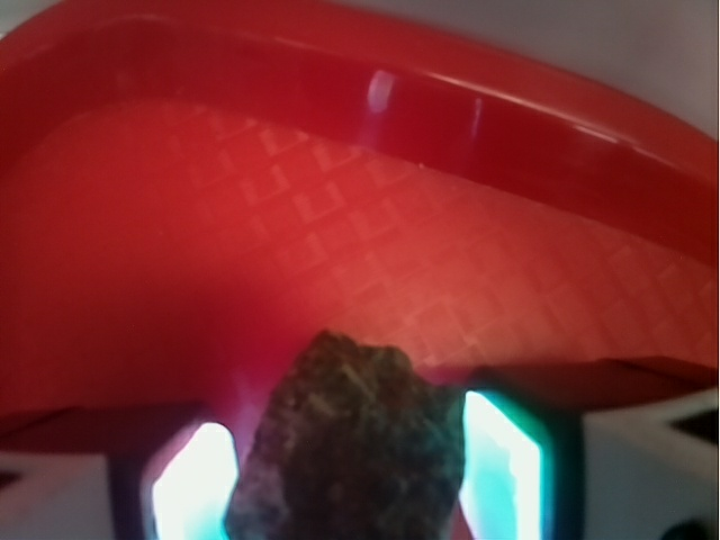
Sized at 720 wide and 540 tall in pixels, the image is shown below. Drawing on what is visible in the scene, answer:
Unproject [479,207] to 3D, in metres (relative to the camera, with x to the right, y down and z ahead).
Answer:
(0.028, -0.014, 0.074)

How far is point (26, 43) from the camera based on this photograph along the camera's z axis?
0.063 metres

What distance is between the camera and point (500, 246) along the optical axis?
2.86 inches

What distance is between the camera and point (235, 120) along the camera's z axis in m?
0.076

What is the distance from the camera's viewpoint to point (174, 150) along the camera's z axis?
75 millimetres

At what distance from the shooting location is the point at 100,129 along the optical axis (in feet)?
0.246

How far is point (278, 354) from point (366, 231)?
2.9 cm

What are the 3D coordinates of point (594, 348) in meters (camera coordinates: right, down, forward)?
(0.050, 0.014, 0.070)

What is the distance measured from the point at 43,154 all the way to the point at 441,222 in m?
0.085

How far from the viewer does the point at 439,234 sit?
2.87 inches

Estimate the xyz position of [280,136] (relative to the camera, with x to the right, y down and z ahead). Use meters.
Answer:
(-0.013, -0.028, 0.075)

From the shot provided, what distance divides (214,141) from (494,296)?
0.064 m

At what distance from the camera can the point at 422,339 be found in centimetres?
7.0

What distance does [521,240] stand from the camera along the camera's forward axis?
7.3 cm

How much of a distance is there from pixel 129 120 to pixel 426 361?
78mm

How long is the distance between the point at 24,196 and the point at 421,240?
83mm

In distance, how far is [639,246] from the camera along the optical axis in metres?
0.073
